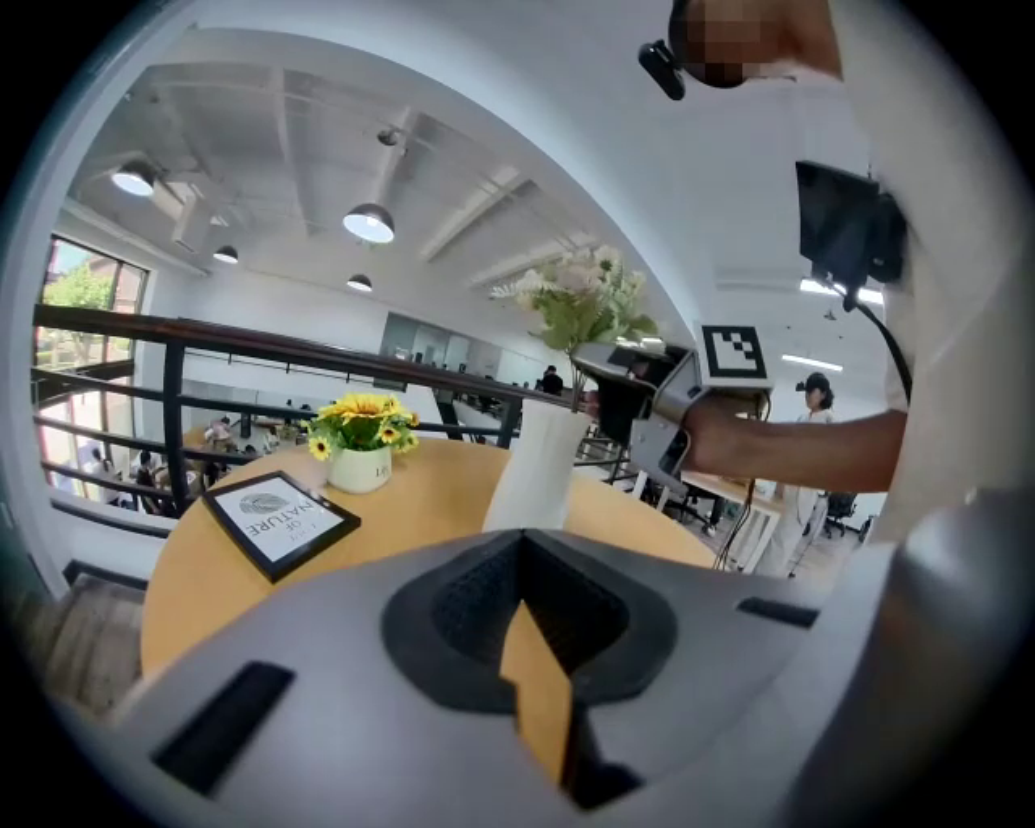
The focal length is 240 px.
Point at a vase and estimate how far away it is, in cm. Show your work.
Pixel: (529, 498)
Edges: (506, 464), (570, 481)
Apparent size = sqrt((570 - 506)**2 + (481 - 464)**2) = 66 px
Actual size ~ 6.5 cm
Distance from the camera = focal length * actual size / apparent size = 240 * 6.5 / 66 = 23.6 cm
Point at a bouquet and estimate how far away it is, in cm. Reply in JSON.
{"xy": [361, 421], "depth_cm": 34.4}
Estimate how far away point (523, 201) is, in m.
2.554
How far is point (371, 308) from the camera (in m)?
4.727
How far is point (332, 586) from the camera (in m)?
0.053
